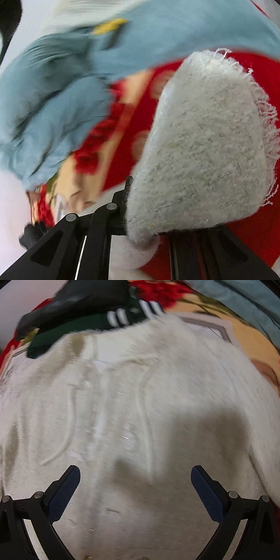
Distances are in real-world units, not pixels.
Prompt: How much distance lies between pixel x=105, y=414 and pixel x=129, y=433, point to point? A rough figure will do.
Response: Close to 5 centimeters.

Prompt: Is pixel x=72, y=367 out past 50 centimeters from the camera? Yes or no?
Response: no

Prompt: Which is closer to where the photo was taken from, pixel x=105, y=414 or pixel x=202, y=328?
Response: Should be pixel x=105, y=414.

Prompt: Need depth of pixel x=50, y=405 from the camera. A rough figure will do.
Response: The camera is 24 centimeters from pixel x=50, y=405.

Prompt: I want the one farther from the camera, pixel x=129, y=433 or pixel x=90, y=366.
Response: Pixel x=90, y=366 is the more distant one.

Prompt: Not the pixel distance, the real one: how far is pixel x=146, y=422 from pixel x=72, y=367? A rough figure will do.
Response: I get 21 centimeters.

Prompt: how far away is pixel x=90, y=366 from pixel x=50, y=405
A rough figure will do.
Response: Close to 12 centimeters.

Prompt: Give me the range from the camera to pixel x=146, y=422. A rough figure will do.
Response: Somewhere near 20 centimeters.

